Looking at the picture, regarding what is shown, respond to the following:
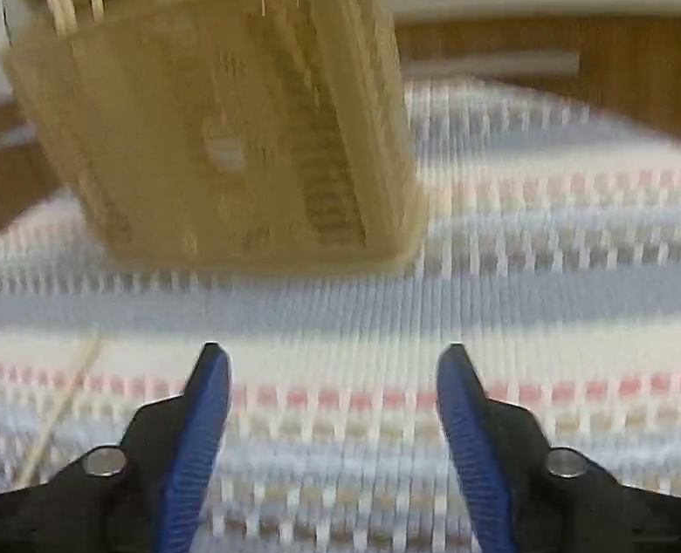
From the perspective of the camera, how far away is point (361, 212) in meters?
0.230

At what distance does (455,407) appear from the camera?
0.359 ft

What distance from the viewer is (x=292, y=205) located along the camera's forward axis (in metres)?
0.233

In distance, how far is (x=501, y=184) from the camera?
279 millimetres

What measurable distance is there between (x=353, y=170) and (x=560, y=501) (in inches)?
6.50

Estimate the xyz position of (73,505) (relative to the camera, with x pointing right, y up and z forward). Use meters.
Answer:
(-0.039, -0.035, 0.068)

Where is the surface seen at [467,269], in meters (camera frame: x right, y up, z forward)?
(0.058, 0.003, 0.243)

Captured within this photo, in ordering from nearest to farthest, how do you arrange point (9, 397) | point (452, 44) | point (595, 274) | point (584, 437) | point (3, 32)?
point (584, 437)
point (595, 274)
point (9, 397)
point (452, 44)
point (3, 32)

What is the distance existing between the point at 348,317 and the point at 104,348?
0.421 feet

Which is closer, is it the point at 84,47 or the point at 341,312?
the point at 84,47

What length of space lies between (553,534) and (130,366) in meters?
0.222

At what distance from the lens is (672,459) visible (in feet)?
0.512

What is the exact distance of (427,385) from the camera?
20.6 cm

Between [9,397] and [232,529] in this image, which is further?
[9,397]

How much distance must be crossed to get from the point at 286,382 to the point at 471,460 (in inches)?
5.39

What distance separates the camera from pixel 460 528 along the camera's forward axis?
16.3cm

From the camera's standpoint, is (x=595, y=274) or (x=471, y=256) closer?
(x=595, y=274)

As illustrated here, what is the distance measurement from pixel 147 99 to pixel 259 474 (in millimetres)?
157

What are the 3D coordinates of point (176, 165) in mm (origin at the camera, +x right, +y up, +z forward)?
(-73, 49, 228)

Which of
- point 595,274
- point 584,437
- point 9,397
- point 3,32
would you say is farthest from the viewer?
point 3,32

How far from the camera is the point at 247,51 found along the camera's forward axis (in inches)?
7.10

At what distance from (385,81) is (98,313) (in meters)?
0.198

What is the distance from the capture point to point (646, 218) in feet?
0.776
